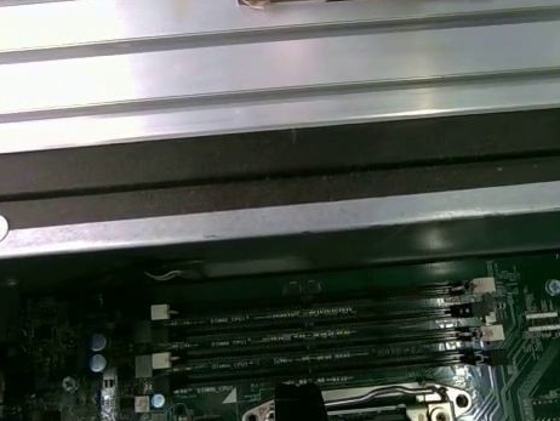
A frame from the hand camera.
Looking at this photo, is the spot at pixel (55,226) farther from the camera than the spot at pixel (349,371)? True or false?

false

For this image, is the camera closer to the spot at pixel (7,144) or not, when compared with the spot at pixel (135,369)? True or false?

false

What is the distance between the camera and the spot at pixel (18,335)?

~22.0 cm

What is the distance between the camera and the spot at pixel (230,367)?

~21.7 cm

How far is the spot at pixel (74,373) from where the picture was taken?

~21.7 cm

